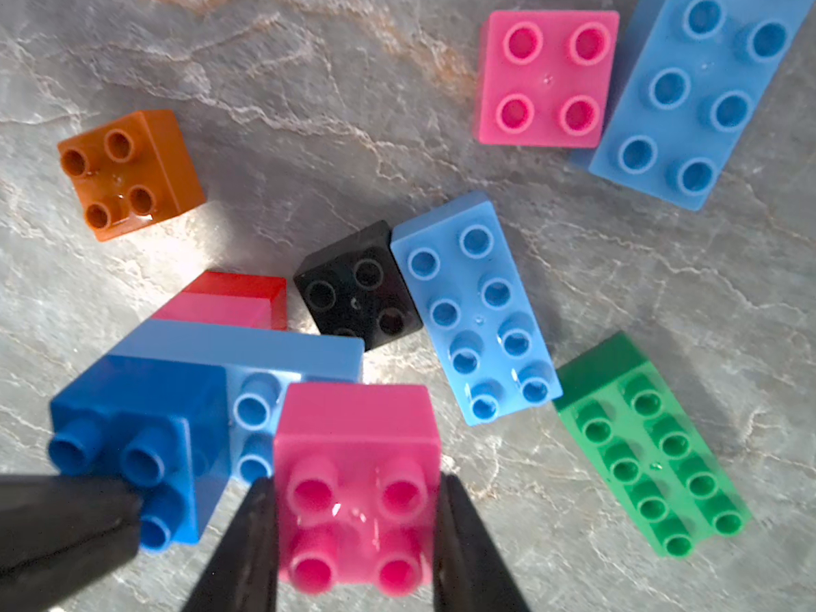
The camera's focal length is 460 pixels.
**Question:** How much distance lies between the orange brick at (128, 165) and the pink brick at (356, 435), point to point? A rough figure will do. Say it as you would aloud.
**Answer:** eleven centimetres

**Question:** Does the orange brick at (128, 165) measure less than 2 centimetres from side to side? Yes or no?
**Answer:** no

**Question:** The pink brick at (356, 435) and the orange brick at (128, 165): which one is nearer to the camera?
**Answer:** the pink brick

